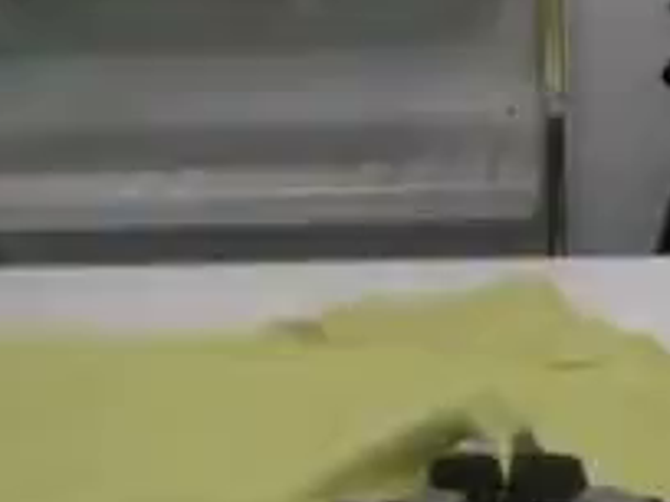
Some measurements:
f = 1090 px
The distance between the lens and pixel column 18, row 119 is 170 centimeters.
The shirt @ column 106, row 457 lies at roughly 52 centimeters from the camera.
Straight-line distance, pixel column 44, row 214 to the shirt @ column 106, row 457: 83 centimeters.
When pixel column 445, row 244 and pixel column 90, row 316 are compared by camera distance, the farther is pixel column 445, row 244.
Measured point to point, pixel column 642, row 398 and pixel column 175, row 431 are 23 centimeters apart.
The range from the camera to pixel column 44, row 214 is 131 centimeters.
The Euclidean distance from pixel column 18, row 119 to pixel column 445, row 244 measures 67 centimeters.
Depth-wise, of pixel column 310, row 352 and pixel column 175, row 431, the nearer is pixel column 175, row 431.
